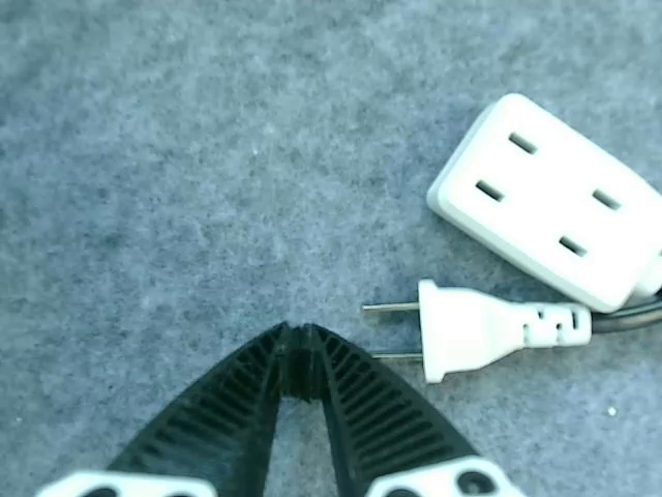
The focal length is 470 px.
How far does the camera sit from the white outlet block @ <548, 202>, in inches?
It's about 4.0 inches away.
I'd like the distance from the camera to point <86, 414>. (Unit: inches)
4.9 inches from the camera.
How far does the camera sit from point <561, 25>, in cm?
Depth: 11.6 centimeters.
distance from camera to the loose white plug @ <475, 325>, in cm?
The loose white plug @ <475, 325> sits about 10.7 centimeters away.
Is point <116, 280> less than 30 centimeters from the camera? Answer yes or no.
Yes
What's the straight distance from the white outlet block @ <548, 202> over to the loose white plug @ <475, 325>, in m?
approx 0.032 meters
